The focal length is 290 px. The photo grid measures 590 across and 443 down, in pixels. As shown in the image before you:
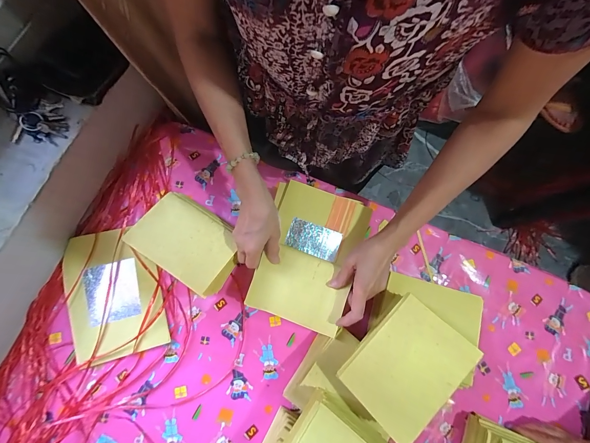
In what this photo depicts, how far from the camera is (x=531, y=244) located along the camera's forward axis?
1344mm

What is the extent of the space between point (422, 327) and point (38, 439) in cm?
65.7

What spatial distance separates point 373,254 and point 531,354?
39.4 cm

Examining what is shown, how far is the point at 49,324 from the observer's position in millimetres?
530

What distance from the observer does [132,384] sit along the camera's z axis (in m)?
0.51

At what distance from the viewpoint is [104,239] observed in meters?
0.55

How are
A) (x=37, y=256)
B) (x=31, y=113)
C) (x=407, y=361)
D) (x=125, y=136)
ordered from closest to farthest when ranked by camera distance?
(x=407, y=361), (x=31, y=113), (x=37, y=256), (x=125, y=136)

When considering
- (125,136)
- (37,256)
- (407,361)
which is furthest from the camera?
(125,136)

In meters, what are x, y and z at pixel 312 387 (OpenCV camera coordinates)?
(0.027, 0.262, 0.450)

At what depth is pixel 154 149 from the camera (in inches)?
23.19

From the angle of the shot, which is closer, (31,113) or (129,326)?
(31,113)

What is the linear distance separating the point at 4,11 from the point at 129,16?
0.566 feet

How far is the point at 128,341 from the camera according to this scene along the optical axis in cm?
52.5

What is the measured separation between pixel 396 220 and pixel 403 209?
0.76 inches

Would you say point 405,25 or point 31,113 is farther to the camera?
point 31,113

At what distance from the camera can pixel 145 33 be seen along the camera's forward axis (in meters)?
0.45

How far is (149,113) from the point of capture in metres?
0.60

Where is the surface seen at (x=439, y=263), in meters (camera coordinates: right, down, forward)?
(0.290, 0.084, 0.572)

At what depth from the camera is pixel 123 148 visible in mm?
579

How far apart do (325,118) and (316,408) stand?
0.39 metres

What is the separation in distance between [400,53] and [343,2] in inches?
2.35

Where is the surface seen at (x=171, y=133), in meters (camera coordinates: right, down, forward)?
(-0.267, -0.189, 0.617)

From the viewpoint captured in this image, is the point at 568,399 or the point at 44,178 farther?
the point at 568,399
